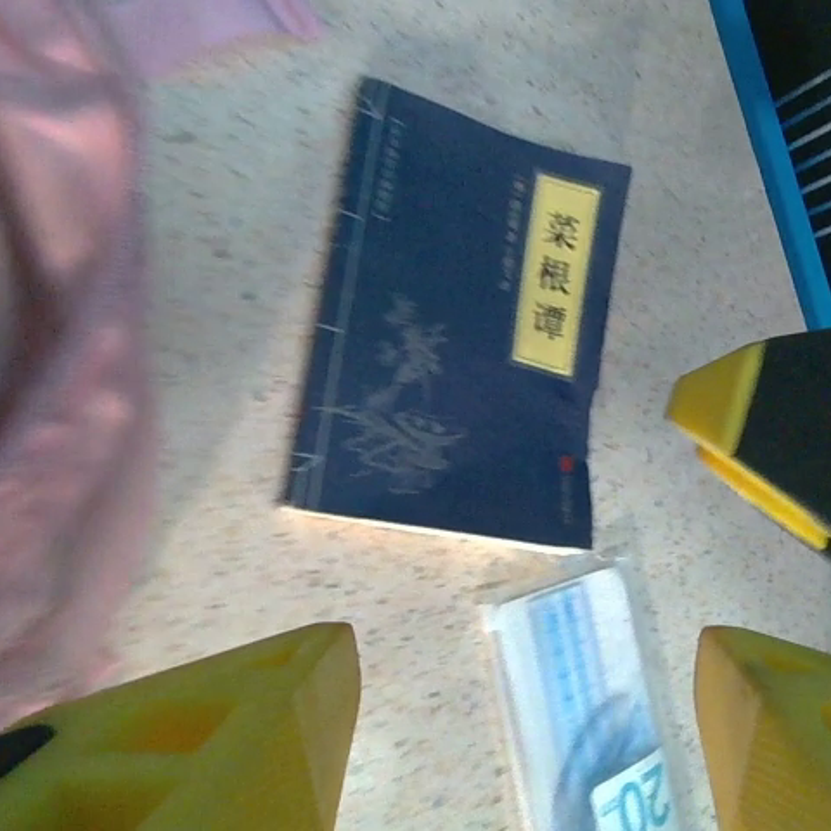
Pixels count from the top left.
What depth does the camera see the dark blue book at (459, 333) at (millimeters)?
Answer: 283 millimeters.
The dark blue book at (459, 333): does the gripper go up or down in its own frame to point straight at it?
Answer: Down.
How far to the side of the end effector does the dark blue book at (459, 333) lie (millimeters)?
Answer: Left: 29 millimeters.
